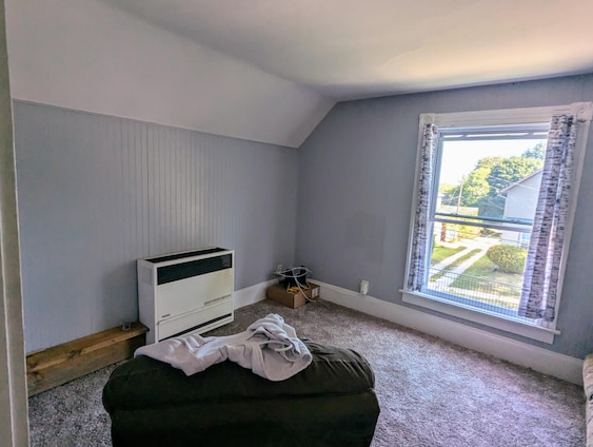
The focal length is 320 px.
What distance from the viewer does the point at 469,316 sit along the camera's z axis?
2.95 metres

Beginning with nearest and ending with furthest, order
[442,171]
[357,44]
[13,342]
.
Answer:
[13,342]
[357,44]
[442,171]

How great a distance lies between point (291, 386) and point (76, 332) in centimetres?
207

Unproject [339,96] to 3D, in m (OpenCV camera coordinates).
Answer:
(0.46, -1.34, 3.42)

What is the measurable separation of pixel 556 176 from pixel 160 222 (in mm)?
3186

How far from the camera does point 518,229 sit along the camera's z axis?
2699mm

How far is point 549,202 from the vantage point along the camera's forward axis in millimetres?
2470

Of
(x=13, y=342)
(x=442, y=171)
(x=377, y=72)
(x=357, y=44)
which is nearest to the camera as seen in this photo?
(x=13, y=342)

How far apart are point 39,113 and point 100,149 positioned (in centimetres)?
40

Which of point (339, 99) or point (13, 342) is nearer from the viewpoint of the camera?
point (13, 342)

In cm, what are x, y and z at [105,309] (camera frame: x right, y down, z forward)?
(-149, 67, 255)

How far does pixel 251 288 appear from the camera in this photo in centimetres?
374

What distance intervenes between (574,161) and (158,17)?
9.80 feet

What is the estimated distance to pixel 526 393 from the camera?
7.60ft

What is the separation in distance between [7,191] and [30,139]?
7.23 ft

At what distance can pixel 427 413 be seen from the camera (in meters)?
2.08

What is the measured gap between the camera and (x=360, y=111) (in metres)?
3.49

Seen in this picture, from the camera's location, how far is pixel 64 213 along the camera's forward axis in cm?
227

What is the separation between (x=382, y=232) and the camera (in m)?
3.44

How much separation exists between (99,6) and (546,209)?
324 cm

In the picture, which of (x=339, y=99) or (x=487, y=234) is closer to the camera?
(x=487, y=234)

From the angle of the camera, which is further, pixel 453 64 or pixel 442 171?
pixel 442 171

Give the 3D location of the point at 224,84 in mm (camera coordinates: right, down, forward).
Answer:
(-585, -1133, 2665)
